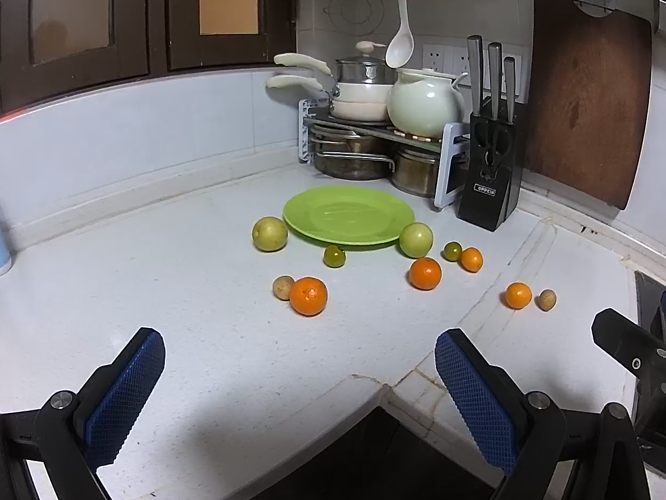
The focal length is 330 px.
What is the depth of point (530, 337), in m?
0.298
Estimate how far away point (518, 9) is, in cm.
44.0
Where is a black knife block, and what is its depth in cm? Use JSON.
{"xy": [497, 143], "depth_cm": 44.5}
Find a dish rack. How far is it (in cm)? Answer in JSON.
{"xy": [314, 111], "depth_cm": 77.3}
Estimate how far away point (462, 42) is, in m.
0.580
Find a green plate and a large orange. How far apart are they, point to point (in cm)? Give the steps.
Green plate: pixel (343, 215), depth: about 55.9 cm
Large orange: pixel (308, 295), depth: about 33.9 cm
Difference in the image plane: about 11.8 cm
Depth difference = 55.9 - 33.9 = 22.0 cm
Total distance = sqrt(difference in the image plane^2 + depth difference^2) = sqrt(11.8^2 + 22.0^2) = 25.0 cm
